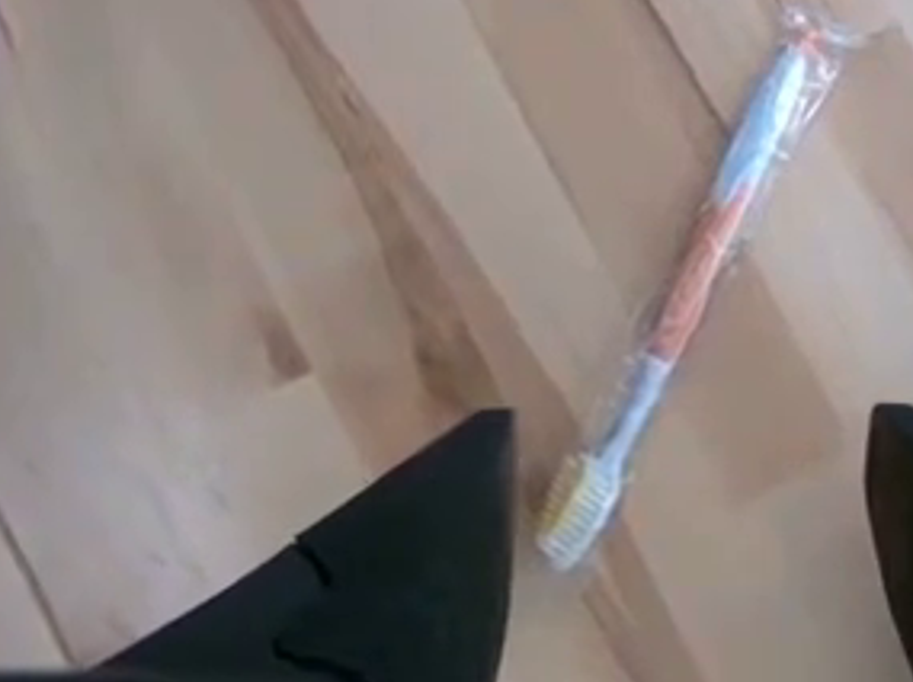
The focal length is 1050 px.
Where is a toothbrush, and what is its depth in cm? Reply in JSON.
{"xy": [802, 72], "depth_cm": 32.8}
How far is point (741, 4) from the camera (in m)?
0.34
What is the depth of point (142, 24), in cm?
29.4
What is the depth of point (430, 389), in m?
0.30
